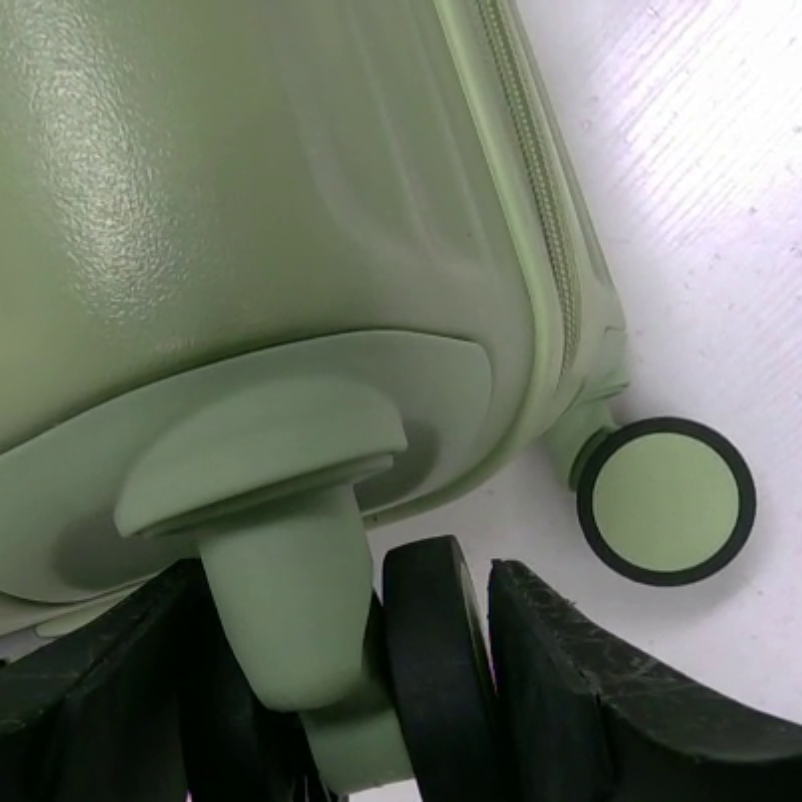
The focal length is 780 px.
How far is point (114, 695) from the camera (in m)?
0.093
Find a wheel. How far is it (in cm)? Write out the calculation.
Pixel: (433, 699)
Edges: (398, 714), (492, 693)
Size in the image = √((492 - 398)² + (714 - 693)²) = 96 px
Real size ≈ 1.4 cm
Depth = focal length × real size / size in the image = 780 × 1.4 / 96 = 11.4 cm
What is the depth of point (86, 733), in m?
0.084
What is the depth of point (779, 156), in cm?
26.4
